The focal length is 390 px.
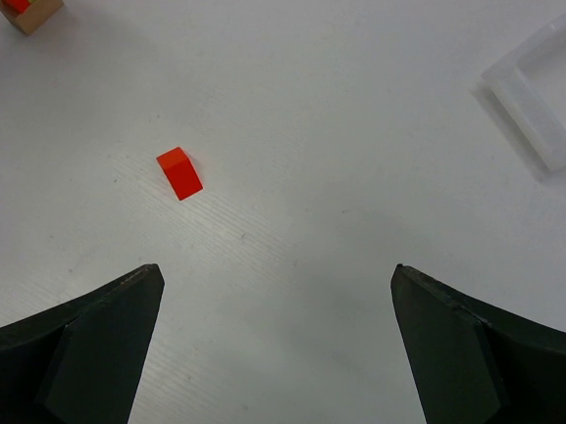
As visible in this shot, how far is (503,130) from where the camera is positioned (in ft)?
1.349

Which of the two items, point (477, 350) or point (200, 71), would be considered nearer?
point (477, 350)

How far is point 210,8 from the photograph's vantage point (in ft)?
1.323

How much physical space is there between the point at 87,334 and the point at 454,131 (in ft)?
1.317

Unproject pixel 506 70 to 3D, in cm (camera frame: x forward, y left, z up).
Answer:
(38.0, -21.7, 13.7)

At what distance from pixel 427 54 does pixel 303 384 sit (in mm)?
360

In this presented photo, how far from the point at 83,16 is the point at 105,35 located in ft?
0.103

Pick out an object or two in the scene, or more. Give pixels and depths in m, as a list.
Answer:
- loose red wooden wedge-like block (179, 172): 0.342 m

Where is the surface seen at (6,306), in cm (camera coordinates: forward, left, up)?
(31.6, 23.4, -8.0)

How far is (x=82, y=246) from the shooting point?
0.334m

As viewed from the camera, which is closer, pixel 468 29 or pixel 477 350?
pixel 477 350

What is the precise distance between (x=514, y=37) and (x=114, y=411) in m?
0.521

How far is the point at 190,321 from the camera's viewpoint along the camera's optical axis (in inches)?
13.03

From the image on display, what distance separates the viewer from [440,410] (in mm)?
103

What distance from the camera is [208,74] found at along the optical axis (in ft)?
1.266

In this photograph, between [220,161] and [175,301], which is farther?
[220,161]

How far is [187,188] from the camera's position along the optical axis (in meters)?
0.352

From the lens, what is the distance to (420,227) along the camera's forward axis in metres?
0.376
